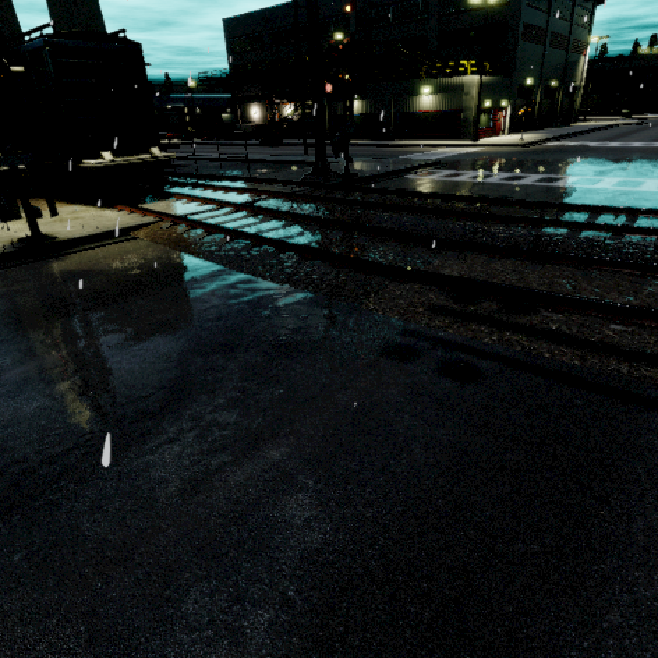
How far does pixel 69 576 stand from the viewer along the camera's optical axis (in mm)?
3102

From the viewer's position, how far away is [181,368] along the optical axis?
558 cm

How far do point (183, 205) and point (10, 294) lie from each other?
729cm

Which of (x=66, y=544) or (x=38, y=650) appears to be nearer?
(x=38, y=650)

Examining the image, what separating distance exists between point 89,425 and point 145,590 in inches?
86.0

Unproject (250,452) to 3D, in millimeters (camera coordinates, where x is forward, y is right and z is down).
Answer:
(4117, -717, 1126)

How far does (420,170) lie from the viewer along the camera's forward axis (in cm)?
2184

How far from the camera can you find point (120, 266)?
31.7ft

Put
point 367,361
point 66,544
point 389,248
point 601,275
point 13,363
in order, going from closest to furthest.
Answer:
point 66,544 < point 367,361 < point 13,363 < point 601,275 < point 389,248

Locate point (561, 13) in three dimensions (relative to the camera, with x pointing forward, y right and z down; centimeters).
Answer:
(4610, 2456, -3340)

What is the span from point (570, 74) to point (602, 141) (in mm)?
26490

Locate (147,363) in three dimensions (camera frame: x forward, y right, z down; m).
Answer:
(5.75, -2.31, 0.43)

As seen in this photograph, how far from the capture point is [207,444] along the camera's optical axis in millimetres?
4261

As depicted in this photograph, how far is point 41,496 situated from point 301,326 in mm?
3647

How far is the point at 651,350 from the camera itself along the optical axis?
5.08 metres

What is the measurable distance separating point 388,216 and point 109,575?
35.0 feet

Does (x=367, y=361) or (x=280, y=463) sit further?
(x=367, y=361)

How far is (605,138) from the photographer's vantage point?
119 feet

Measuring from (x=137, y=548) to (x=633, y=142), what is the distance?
3958 cm

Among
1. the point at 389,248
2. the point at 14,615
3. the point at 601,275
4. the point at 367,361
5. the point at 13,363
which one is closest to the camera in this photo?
the point at 14,615

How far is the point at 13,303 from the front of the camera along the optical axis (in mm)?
7992

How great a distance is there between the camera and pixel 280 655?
2564 millimetres

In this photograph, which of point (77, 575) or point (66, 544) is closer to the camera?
point (77, 575)
